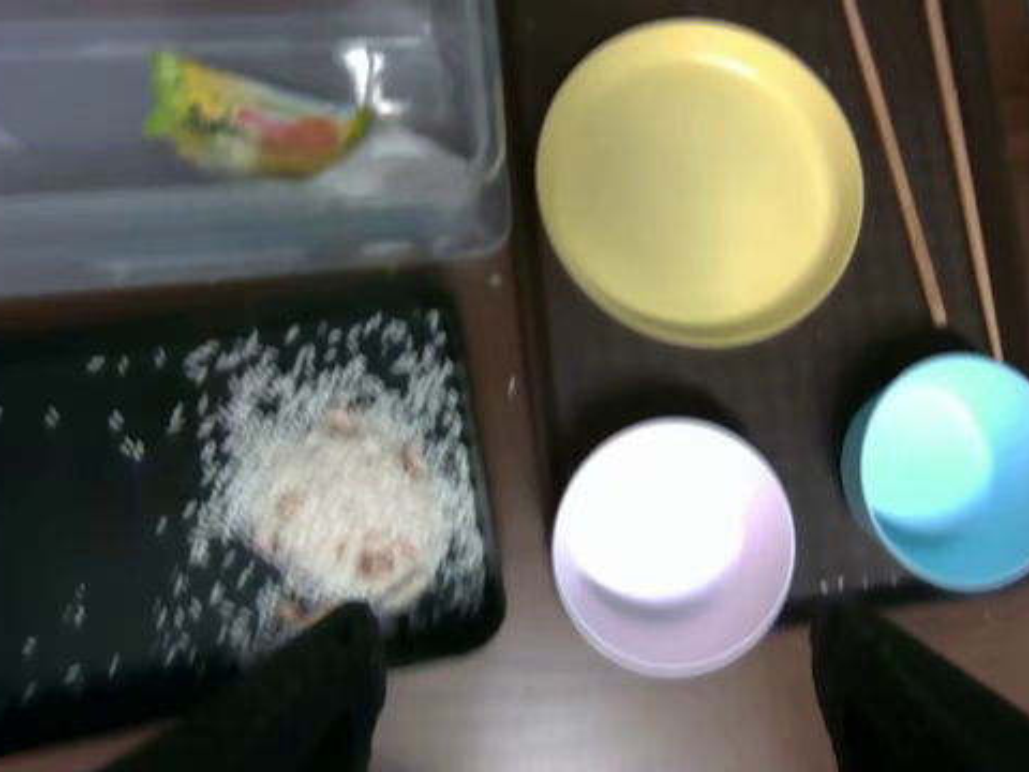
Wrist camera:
<question>If the image were mistakenly rotated 180 degrees, which side of centre would the bowl at x=957, y=472 land on, right or left?</question>
<answer>Left</answer>
<question>If air were blown at the black tray at x=46, y=502 from the outside inward toward the photo's middle, which way would the black tray at x=46, y=502 be pushed, left or right?</question>
<answer>Right</answer>
